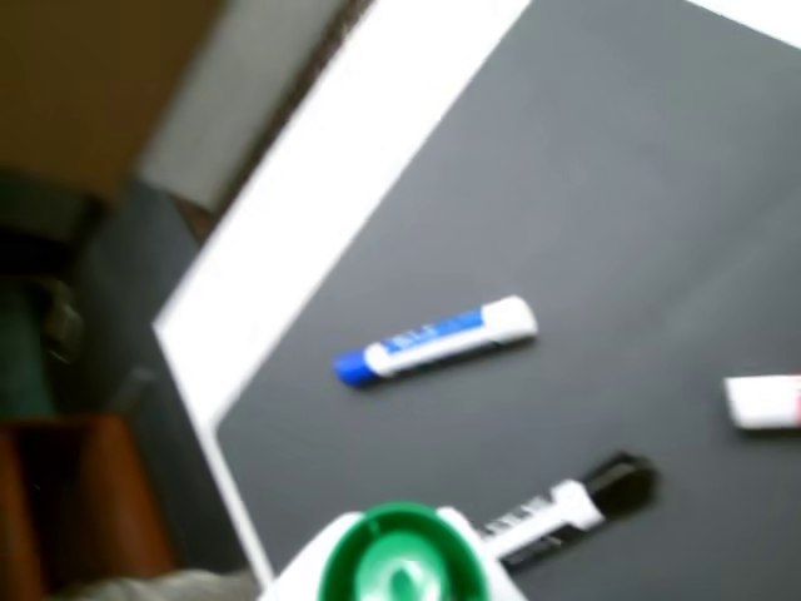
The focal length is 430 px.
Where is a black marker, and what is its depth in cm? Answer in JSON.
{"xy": [570, 508], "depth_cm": 18.8}
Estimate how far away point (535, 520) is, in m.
0.195
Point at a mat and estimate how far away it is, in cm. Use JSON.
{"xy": [600, 188], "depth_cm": 21.4}
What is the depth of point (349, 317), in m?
0.294
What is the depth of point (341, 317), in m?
0.298
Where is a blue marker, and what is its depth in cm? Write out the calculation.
Location: (433, 342)
Opposite edges: (429, 324), (439, 360)
Apparent size = sqrt((439 - 429)**2 + (360 - 324)**2) = 37 px
Actual size ~ 2.1 cm
Depth = focal length * actual size / apparent size = 430 * 2.1 / 37 = 24.4 cm
